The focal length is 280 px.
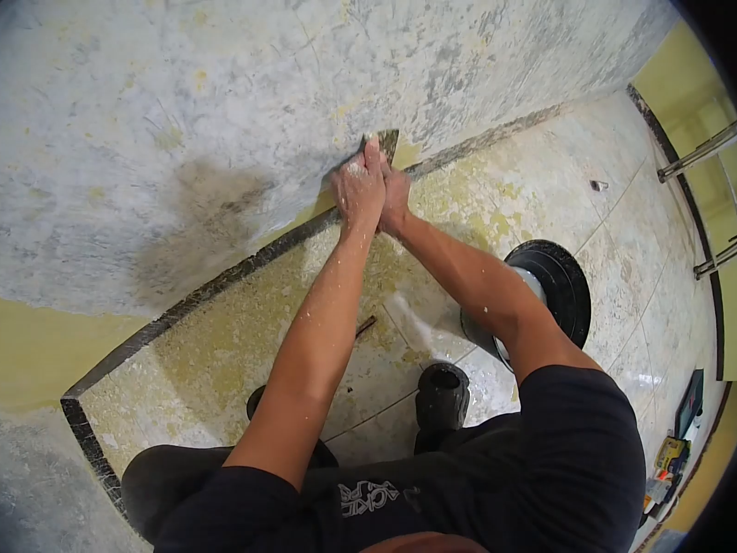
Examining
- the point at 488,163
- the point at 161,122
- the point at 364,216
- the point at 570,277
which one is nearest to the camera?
the point at 161,122

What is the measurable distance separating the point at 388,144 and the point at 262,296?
42.4 cm

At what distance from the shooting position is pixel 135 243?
26.5 cm

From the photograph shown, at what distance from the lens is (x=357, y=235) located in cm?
37.0

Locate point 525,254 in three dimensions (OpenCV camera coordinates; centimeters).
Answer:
(30.7, -4.2, 48.7)

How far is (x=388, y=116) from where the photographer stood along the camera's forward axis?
0.35m

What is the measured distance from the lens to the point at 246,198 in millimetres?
348

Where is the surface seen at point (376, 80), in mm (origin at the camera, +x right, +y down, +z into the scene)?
(16, -224, 268)

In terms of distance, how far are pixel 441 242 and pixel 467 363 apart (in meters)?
0.37

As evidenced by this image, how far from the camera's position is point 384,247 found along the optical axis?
642 mm

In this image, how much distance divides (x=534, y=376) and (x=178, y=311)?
67.9 centimetres

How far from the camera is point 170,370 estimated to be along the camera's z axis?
0.57 meters

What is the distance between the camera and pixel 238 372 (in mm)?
582

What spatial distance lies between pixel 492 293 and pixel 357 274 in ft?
0.56

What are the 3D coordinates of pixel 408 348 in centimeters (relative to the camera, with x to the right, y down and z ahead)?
(9.2, 15.8, 61.2)

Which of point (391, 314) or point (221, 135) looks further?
point (391, 314)

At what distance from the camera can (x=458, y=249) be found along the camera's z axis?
0.36 m

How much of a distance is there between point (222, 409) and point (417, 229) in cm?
60.1

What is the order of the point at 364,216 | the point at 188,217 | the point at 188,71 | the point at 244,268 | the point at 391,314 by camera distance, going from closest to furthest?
the point at 188,71 < the point at 188,217 < the point at 364,216 < the point at 244,268 < the point at 391,314

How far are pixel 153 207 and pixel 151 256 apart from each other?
110mm

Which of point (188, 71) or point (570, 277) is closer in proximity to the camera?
point (188, 71)

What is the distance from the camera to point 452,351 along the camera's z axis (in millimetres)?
617

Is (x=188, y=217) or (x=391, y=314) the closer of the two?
(x=188, y=217)
